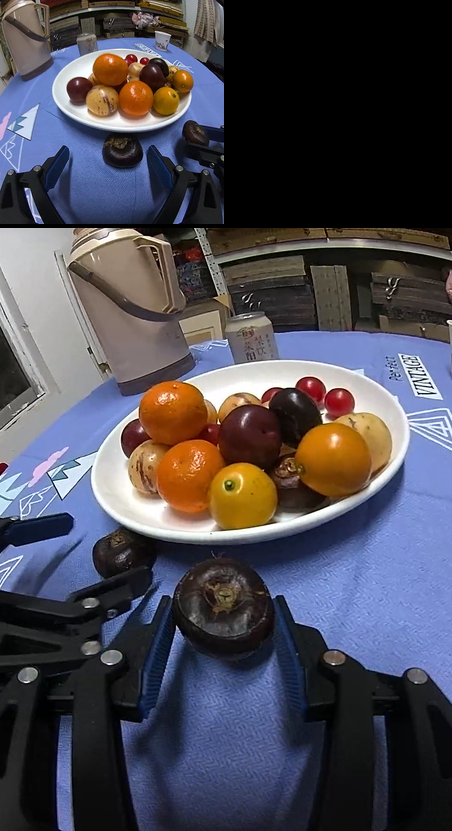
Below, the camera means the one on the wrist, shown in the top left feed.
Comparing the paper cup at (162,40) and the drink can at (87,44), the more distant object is the paper cup.
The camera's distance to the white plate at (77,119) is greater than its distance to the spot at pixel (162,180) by 41 millimeters.
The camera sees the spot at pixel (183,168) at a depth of 63 millimeters.
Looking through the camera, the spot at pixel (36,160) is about 115 millimeters away.
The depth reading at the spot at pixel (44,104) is 191 millimeters.
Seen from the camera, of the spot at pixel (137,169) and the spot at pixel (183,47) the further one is the spot at pixel (183,47).
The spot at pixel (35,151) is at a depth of 124 millimeters.
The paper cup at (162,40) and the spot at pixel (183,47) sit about 1486 millimeters from each other.
